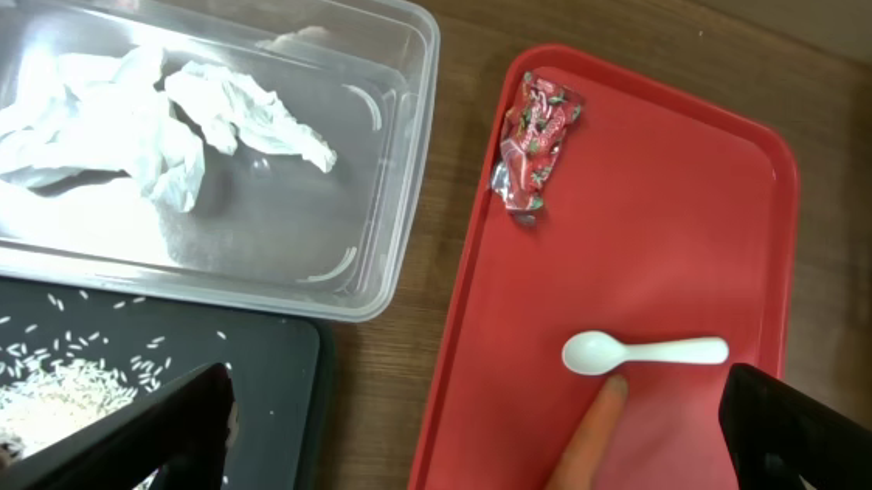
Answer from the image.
Would the orange carrot have to move leftward in the picture to reach its centre?
yes

Coming at the red candy wrapper from the side opposite the gripper: is that from the left or right in the image?
right

